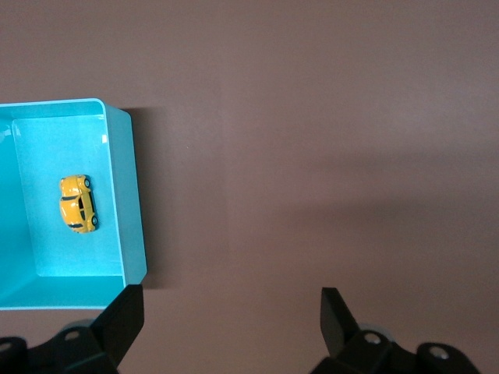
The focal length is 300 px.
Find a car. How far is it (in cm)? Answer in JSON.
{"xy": [78, 204], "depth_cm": 51.9}
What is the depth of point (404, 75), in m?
0.48
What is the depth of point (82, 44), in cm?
50.6
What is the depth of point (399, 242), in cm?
52.8
